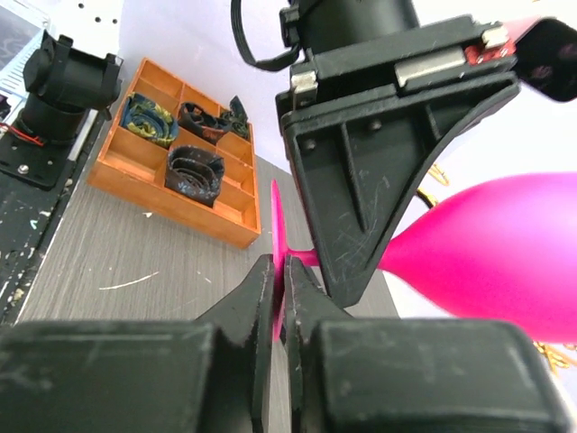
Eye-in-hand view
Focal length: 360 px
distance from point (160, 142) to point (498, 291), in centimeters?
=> Point (160, 142) and point (498, 291) are 51 centimeters apart.
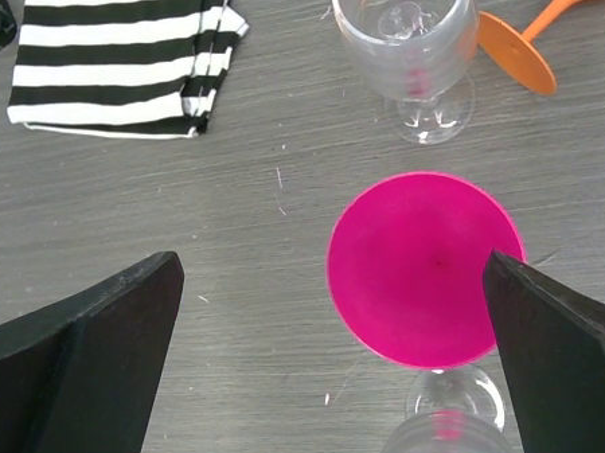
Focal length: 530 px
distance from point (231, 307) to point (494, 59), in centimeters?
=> Point (231, 307) and point (494, 59) are 27 centimeters apart.
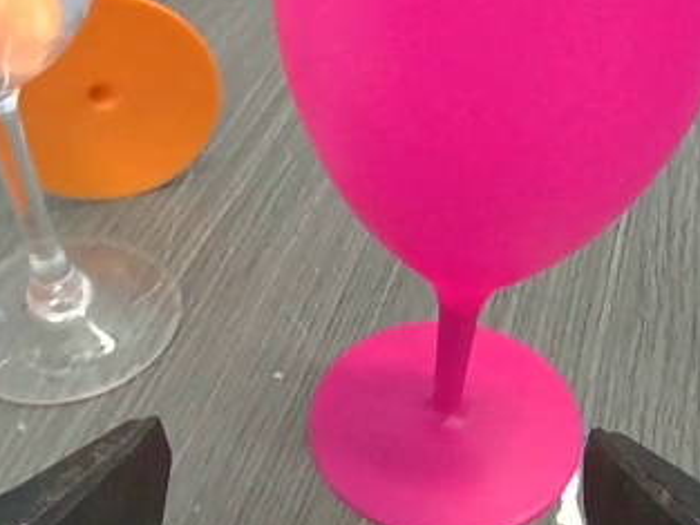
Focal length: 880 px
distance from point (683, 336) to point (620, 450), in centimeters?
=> Point (683, 336) and point (620, 450) are 15 centimeters apart.
